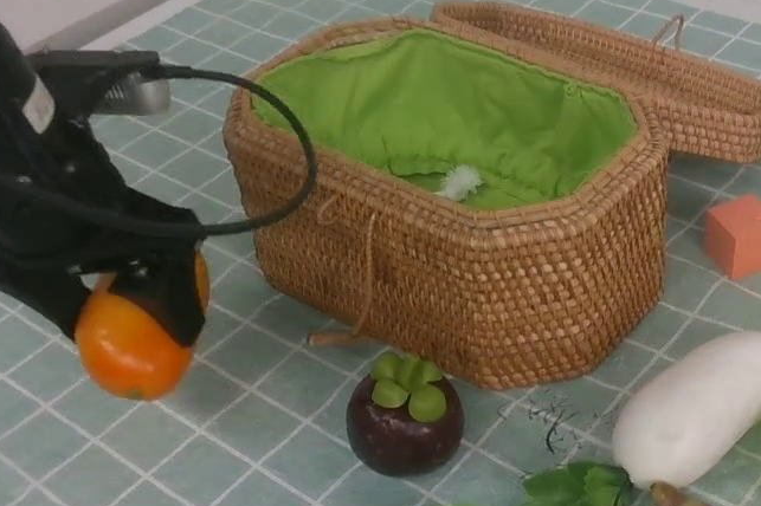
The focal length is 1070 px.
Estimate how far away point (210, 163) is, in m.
0.855
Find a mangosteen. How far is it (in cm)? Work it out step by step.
Location: (401, 407)
Opposite edges: (370, 468), (440, 371)
Size in pixels = sqrt((440 - 370)^2 + (468 - 371)^2) = 120 px
Physical size ≈ 6.4 cm
Depth = focal length * physical size / size in pixels = 1070 * 6.4 / 120 = 57.1 cm
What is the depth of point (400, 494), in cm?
59.1
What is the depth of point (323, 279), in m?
0.670
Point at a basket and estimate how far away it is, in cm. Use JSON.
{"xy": [728, 114], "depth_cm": 69.4}
